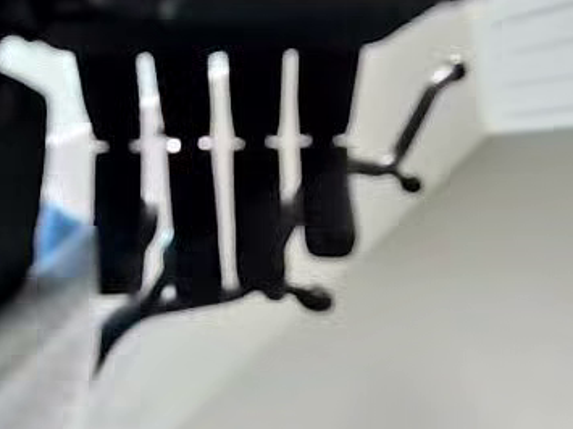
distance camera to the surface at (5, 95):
6.4cm
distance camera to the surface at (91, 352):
9.6cm
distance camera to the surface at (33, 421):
8.5cm
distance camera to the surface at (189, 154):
11.9cm
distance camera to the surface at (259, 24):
6.8cm
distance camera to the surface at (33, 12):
5.9cm
